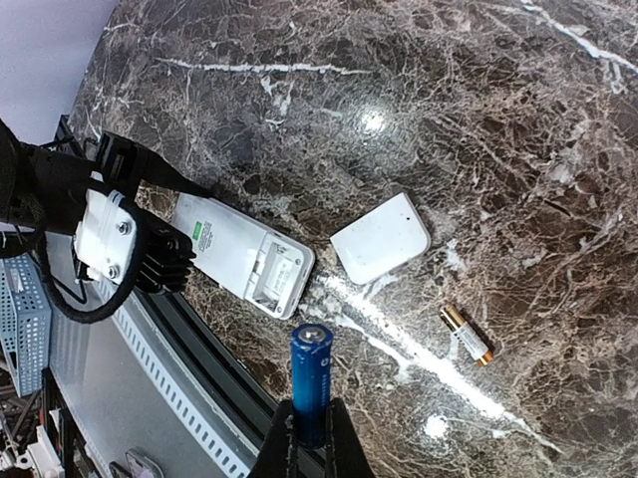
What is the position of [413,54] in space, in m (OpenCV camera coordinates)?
(0.067, -0.120, 0.192)

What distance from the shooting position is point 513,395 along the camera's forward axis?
16.2cm

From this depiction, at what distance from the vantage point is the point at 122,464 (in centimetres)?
40.8

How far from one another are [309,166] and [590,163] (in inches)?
7.10

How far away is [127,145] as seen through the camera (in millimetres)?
197

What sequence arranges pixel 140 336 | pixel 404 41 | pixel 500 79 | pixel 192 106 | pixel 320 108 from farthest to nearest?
pixel 140 336
pixel 192 106
pixel 320 108
pixel 404 41
pixel 500 79

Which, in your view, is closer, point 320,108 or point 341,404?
point 341,404

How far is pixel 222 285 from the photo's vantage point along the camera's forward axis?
0.910 feet

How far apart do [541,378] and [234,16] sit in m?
0.380

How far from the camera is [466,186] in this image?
0.590 ft

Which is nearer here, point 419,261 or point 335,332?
point 419,261

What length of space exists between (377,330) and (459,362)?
0.056 m

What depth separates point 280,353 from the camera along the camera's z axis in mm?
247

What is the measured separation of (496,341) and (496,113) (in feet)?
0.431

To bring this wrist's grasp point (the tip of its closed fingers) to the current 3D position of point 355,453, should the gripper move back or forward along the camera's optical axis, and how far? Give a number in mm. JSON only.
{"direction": "back", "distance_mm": 29}

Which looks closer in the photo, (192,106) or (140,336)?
(192,106)

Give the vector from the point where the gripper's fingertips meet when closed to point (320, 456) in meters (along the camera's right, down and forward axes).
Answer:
(0.008, 0.117, 0.136)

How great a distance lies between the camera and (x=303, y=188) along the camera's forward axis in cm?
23.6

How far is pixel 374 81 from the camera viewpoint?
0.207 m

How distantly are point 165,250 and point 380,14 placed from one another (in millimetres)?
209

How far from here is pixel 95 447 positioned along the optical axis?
0.466m

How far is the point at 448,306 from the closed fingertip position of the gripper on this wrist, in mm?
116

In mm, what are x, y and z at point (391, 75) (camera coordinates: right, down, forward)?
(53, -107, 201)

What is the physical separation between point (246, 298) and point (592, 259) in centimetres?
22.7

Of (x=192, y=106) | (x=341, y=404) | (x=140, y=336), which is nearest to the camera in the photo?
(x=341, y=404)

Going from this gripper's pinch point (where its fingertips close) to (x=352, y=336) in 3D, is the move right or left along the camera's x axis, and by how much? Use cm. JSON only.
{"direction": "right", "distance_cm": 2.8}

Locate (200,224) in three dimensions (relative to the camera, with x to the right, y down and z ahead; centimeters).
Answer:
(-8.9, -1.2, 26.9)
